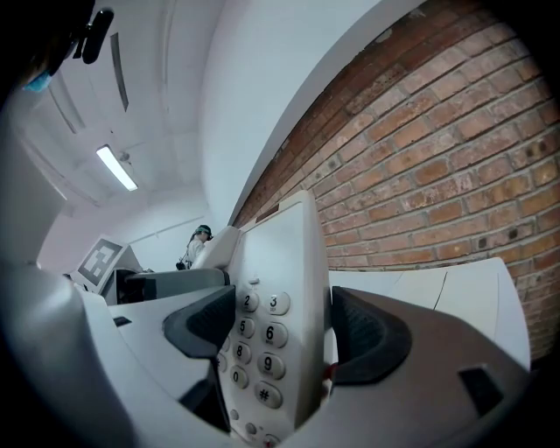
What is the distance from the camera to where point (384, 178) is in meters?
0.343

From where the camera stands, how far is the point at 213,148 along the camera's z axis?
1271 mm

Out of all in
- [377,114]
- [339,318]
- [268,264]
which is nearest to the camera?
[339,318]

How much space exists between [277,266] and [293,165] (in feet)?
2.123

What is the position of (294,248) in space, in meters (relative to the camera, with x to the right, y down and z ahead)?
(0.009, 0.017, 0.089)

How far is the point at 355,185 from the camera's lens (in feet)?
1.417

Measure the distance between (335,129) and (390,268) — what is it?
555 millimetres

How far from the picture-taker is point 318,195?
0.583 m

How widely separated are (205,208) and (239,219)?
1908 millimetres

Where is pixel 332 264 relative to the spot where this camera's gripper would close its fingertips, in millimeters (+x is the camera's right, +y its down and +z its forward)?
(273, 165, 541)

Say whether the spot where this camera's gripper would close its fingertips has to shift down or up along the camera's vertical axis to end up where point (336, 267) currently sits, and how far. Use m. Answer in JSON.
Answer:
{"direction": "down", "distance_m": 0.175}

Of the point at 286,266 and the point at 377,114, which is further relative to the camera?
the point at 377,114

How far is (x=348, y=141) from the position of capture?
1.282ft

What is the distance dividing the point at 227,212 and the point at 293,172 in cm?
114.8

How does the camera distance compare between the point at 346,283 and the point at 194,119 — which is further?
the point at 194,119

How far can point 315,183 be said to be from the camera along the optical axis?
1.888ft

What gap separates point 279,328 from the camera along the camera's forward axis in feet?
0.211

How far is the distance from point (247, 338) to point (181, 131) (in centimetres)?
269.1

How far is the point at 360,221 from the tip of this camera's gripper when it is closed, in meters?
0.472

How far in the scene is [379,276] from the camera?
1.321 feet

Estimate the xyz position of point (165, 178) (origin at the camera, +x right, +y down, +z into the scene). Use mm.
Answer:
(-2600, -1006, 2324)

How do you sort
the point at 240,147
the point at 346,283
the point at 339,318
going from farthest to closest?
1. the point at 240,147
2. the point at 346,283
3. the point at 339,318

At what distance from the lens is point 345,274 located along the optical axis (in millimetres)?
551

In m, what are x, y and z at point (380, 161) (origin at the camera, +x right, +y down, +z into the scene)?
(0.308, -0.192, 0.336)

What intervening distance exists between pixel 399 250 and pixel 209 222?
3443mm

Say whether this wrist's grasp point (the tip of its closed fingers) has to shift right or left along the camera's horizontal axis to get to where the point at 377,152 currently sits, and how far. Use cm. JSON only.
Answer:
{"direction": "right", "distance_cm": 30.6}
